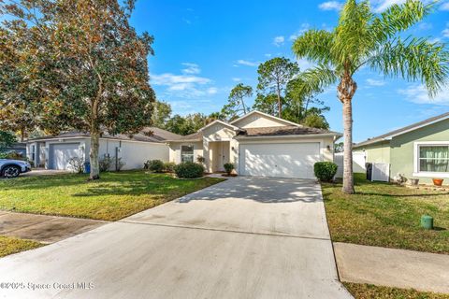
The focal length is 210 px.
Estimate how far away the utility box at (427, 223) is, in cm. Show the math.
Opposite edges: (426, 214), (426, 229)
True size ≈ 35.9 cm
Size in the image = 229 - 214 = 15 px
Depth = focal length · true size / size in the image = 210 · 35.9 / 15 = 502.6 cm
